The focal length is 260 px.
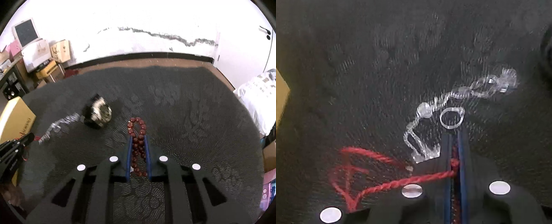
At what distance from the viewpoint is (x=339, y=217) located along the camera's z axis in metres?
0.074

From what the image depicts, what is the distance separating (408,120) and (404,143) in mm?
21

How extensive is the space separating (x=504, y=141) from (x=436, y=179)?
4.93 inches

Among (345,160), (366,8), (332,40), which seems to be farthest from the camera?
(366,8)

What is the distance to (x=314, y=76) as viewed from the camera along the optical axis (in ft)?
0.882

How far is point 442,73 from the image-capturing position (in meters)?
0.246

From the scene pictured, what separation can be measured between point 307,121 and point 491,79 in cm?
18.1

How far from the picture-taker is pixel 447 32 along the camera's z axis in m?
0.278

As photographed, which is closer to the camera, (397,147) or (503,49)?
(397,147)

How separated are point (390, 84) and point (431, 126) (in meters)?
0.062

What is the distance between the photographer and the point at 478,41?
0.866 feet

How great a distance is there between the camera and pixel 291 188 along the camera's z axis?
0.201 m

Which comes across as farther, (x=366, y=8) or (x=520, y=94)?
(x=366, y=8)

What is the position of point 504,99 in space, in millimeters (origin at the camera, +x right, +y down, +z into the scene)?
(79, -10, 220)

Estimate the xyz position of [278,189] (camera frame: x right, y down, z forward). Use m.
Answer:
(-0.121, 0.071, 0.201)

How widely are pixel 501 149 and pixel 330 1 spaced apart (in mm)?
321

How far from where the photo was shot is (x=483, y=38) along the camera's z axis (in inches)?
10.41

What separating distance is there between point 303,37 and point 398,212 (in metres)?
0.306

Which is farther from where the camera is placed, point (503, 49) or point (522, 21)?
point (522, 21)

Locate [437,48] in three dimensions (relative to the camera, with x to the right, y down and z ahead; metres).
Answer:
(0.024, -0.066, 0.266)

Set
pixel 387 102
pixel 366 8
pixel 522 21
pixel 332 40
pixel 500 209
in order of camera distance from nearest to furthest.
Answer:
1. pixel 500 209
2. pixel 387 102
3. pixel 522 21
4. pixel 332 40
5. pixel 366 8

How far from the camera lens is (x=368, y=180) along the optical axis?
0.198 metres

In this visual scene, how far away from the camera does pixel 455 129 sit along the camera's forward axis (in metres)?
0.211
